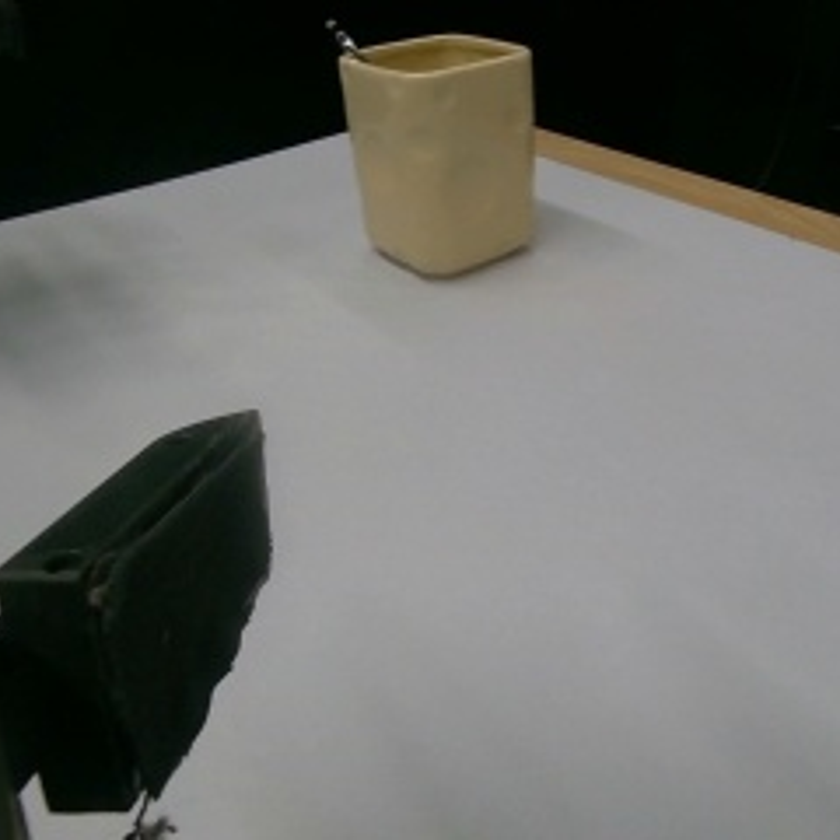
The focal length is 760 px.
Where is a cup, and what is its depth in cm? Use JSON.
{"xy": [442, 148], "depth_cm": 37.9}
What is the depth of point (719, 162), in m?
1.604
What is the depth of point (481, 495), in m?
0.286
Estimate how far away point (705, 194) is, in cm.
56.7
